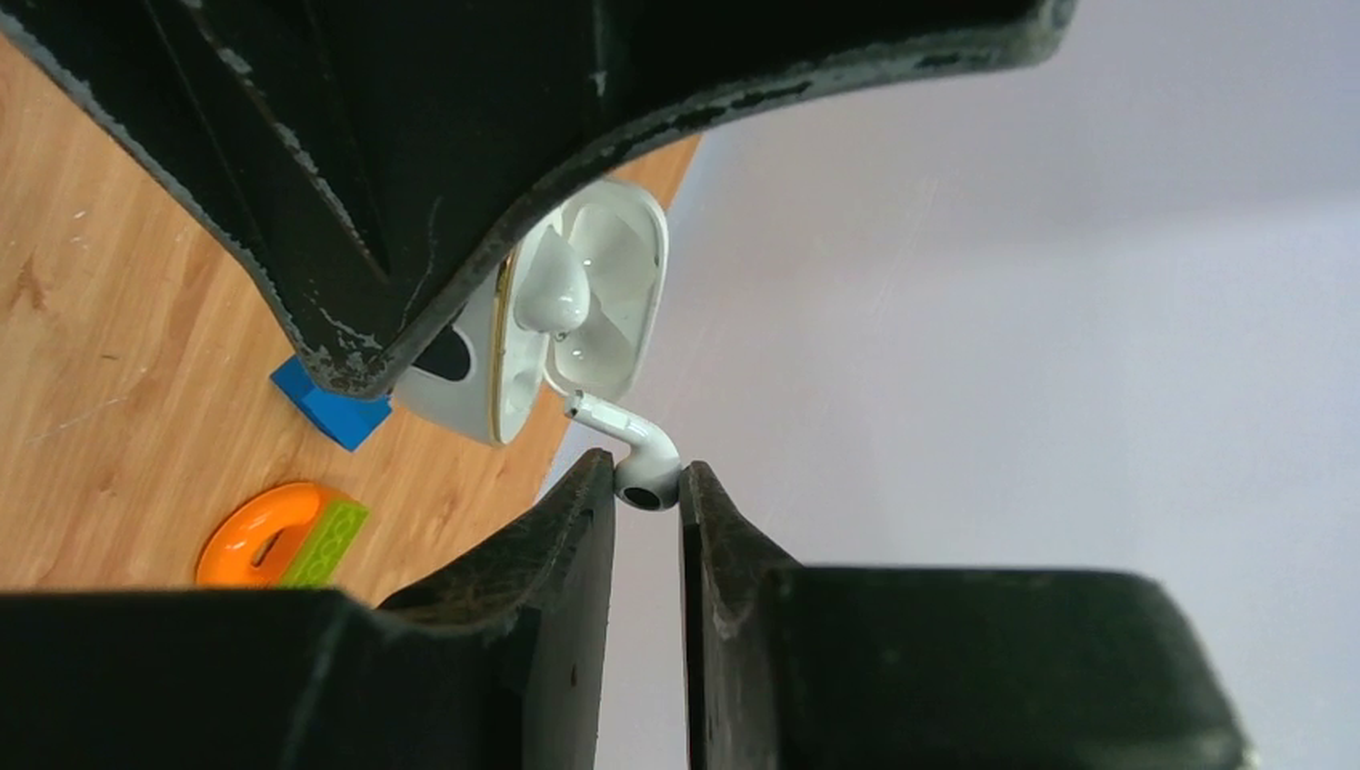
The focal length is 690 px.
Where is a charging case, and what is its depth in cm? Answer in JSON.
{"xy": [607, 220], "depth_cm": 12.4}
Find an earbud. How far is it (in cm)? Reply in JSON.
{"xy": [648, 469], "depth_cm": 13.8}
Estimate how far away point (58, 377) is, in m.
0.306
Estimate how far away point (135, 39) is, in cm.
7.7
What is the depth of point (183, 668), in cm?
3.1
